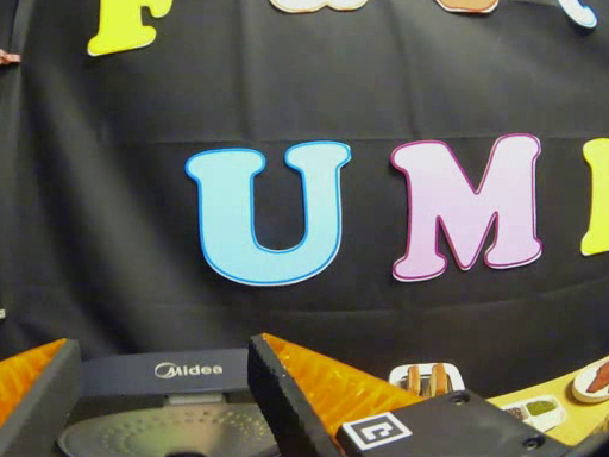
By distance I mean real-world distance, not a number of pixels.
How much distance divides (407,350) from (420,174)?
1.311 ft

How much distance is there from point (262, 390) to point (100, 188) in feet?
2.503

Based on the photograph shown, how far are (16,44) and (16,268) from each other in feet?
2.402

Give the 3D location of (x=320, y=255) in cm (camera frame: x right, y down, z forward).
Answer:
(3.4, 6.0, 75.9)

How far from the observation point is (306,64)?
758mm

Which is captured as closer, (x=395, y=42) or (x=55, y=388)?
(x=55, y=388)

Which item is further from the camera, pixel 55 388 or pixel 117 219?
pixel 117 219

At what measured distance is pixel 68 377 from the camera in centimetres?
11.2

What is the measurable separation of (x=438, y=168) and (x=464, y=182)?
0.068 meters

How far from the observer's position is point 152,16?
2.456 feet

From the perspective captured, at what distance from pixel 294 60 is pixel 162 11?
0.371 metres

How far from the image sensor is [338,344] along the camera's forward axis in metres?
0.750

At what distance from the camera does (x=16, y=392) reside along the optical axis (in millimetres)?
83

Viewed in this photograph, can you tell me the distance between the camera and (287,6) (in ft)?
2.444

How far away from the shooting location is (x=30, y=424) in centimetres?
7.3

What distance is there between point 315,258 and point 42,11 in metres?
1.103

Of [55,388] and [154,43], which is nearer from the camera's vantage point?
[55,388]

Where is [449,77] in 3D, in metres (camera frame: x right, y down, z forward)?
(0.346, -0.340, 0.742)

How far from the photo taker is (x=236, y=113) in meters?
0.762

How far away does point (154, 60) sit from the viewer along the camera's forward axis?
766mm

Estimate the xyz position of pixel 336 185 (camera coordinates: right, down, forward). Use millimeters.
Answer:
(65, -95, 762)
